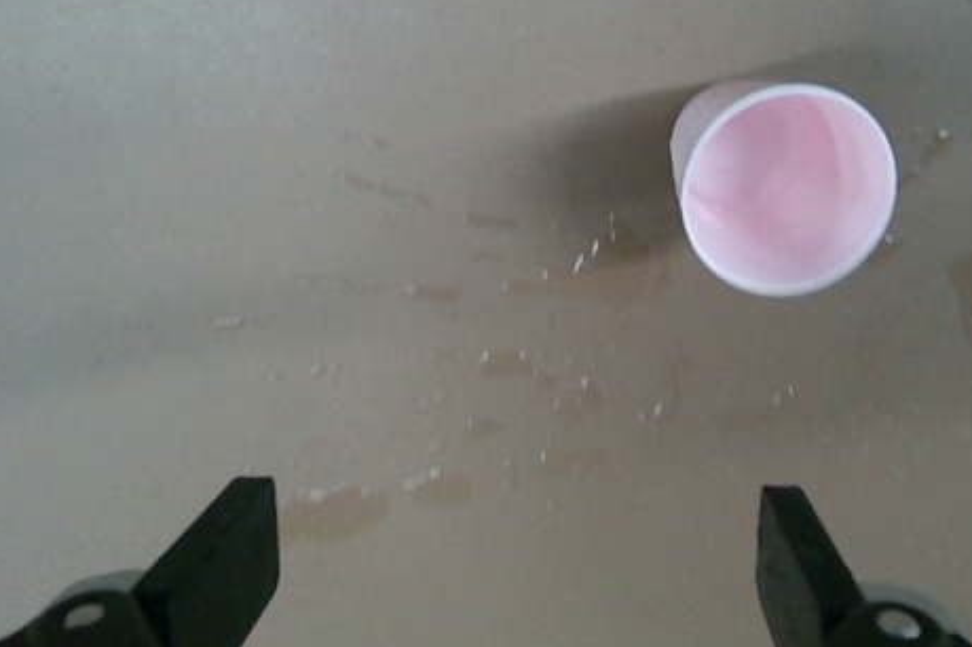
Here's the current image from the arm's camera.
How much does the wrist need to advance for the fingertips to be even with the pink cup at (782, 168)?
21 centimeters
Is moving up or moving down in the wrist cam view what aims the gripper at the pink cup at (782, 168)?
Up
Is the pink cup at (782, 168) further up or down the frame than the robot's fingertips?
Up
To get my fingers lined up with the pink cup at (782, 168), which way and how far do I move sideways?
Right: 10 centimeters
